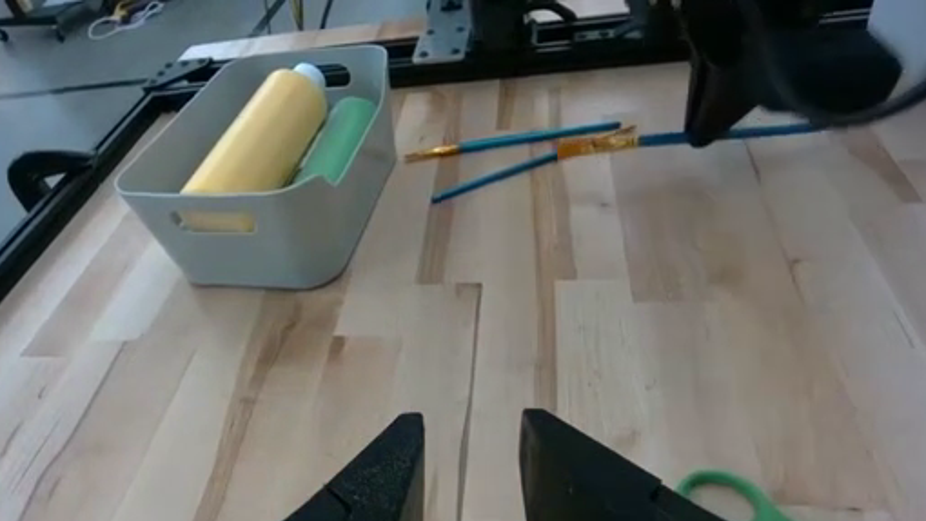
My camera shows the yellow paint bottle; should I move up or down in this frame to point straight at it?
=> Up.
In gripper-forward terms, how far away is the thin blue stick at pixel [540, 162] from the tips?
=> 36.5 cm.
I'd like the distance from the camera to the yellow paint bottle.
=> 37.4 cm.
